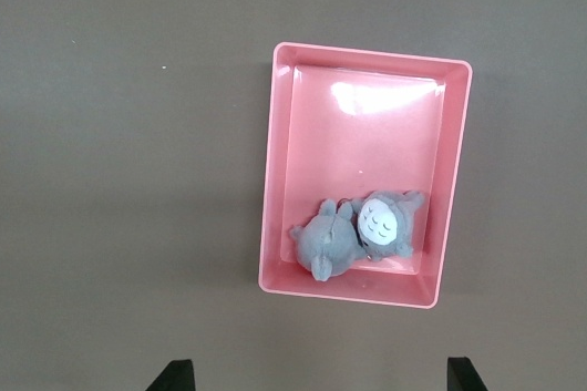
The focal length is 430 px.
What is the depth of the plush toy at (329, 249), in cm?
61.2
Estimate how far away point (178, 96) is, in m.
0.62
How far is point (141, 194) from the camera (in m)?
0.65
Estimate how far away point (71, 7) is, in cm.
60.0
